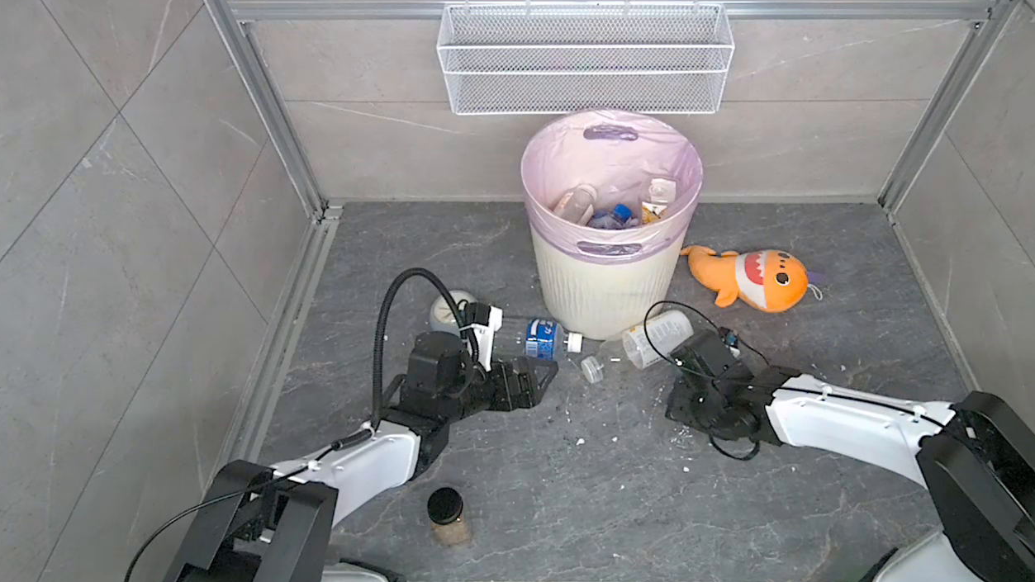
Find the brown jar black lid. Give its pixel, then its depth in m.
(445, 508), 0.758 m
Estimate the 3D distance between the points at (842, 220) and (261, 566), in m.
1.12
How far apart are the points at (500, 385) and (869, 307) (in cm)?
68.4
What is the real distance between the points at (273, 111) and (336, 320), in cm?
38.4
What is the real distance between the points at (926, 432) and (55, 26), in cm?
94.3
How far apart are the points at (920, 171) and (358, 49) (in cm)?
106.7
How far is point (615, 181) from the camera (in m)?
1.03
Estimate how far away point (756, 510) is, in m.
0.85
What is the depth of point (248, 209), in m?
1.03
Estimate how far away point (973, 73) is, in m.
1.01
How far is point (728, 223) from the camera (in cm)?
119.9
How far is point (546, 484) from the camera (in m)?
0.87
